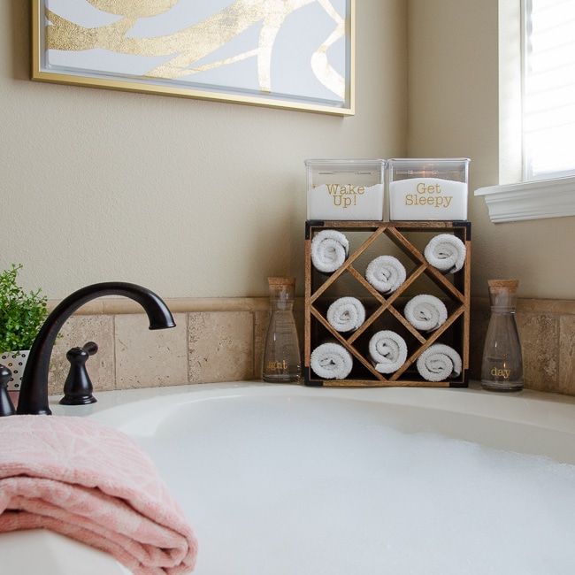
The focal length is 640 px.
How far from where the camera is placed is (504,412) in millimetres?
1347

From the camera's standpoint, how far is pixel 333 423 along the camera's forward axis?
149cm

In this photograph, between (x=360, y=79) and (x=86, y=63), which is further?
(x=360, y=79)

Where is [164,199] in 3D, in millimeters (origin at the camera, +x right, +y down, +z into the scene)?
(-321, -230, 1666)

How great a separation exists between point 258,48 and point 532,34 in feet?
2.39

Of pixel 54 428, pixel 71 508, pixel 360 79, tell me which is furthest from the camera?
pixel 360 79

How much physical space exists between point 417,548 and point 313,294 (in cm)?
77

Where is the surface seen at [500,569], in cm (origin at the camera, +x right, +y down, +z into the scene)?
(31, 42, 94)

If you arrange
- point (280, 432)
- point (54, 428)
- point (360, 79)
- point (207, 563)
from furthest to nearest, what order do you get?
point (360, 79)
point (280, 432)
point (207, 563)
point (54, 428)

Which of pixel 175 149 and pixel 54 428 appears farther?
pixel 175 149

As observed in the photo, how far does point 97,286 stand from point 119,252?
463 millimetres

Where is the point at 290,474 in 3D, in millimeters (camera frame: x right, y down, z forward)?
(6, 373, 1270)

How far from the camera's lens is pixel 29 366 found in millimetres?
1180

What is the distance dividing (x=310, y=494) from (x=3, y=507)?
0.73 m

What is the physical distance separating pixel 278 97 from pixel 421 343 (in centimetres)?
78

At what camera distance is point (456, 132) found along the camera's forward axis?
184 centimetres

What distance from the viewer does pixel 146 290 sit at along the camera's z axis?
112cm

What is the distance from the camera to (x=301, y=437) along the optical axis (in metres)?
1.43

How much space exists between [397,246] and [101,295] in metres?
0.99

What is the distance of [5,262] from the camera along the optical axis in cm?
150

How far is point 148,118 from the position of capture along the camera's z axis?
1.65 metres

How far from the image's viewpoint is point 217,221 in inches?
68.1

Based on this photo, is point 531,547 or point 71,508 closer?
point 71,508
